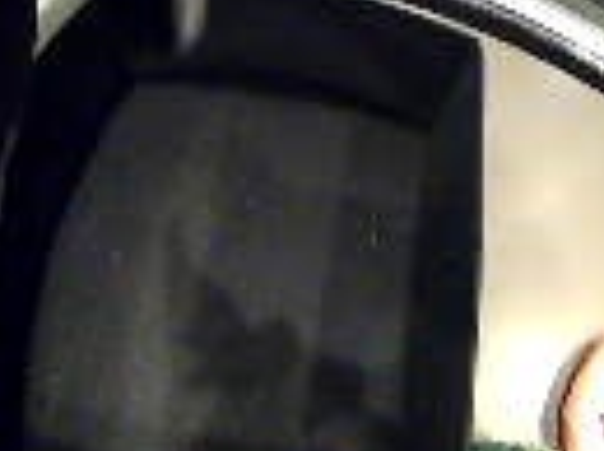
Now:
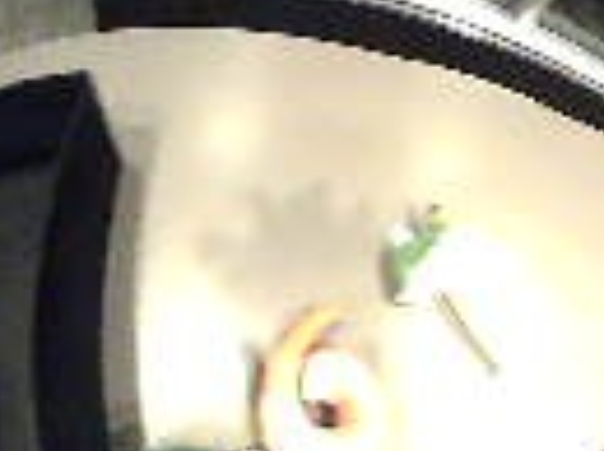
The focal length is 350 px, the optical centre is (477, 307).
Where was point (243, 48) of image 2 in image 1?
[532, 69]
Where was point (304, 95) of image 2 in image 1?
[578, 134]
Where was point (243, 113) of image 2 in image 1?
[535, 136]
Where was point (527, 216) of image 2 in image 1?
out of view
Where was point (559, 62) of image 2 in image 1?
out of view
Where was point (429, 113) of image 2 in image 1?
out of view
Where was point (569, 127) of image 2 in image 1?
out of view
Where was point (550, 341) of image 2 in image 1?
out of view
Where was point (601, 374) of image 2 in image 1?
out of view
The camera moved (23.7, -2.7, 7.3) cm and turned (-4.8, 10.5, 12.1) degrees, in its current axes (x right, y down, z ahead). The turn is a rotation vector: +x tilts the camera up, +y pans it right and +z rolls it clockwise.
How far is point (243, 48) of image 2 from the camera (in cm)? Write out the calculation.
In image 1: (532, 69)
Lens distortion: too large to triangulate
Depth by eye ≈ 36.4 cm
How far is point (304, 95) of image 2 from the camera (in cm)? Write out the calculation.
In image 1: (578, 134)
Lens distortion: too large to triangulate
Depth by eye ≈ 39.8 cm
